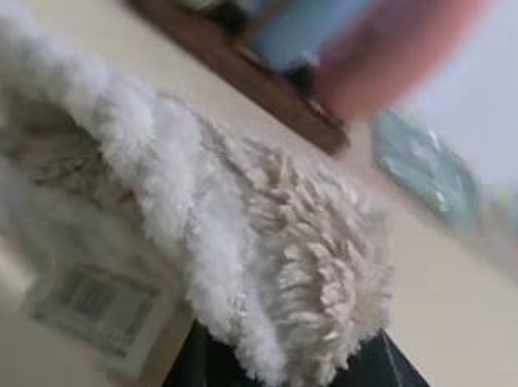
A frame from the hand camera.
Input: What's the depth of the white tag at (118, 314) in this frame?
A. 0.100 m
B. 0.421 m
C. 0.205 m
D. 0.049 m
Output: A
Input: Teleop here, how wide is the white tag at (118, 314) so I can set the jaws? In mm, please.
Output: 11 mm.
